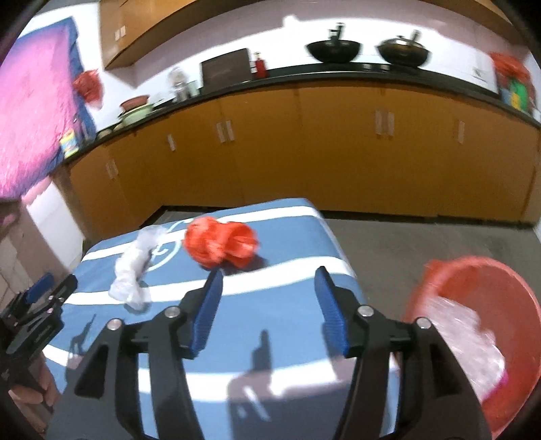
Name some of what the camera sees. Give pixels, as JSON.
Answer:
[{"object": "red bin", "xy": [473, 338]}]

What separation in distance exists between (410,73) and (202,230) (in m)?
1.214

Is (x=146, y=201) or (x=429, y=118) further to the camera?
(x=146, y=201)

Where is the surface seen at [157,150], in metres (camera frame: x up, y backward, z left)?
(0.472, -1.186, 0.750)

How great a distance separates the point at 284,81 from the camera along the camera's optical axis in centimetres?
74.8

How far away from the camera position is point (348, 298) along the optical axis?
3.41 inches

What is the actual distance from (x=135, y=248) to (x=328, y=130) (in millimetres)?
849

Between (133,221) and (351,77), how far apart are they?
5.106 ft

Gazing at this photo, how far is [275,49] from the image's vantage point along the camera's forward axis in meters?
1.064

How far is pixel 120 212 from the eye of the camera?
3.763ft

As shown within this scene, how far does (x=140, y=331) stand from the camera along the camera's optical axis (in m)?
0.063

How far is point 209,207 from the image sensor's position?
140.5 centimetres

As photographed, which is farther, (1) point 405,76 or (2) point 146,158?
(2) point 146,158

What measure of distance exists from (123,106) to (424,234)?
2431 millimetres

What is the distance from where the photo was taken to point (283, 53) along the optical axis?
1071mm

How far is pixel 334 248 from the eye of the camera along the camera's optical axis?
0.922 ft

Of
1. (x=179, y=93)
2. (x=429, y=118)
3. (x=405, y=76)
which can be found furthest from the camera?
(x=179, y=93)

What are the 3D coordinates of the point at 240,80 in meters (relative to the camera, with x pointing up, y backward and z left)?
(0.993, -1.212, 0.201)
